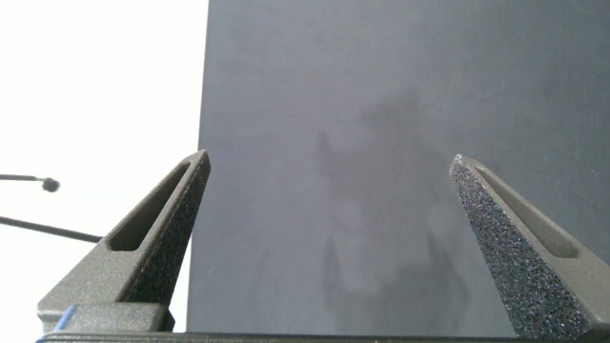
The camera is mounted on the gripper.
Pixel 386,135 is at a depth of 0.337 meters.
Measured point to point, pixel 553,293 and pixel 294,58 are 0.376 meters apart.
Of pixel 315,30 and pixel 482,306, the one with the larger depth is pixel 315,30.
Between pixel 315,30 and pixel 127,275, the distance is 0.393 meters.
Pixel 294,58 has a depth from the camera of 0.398 meters.
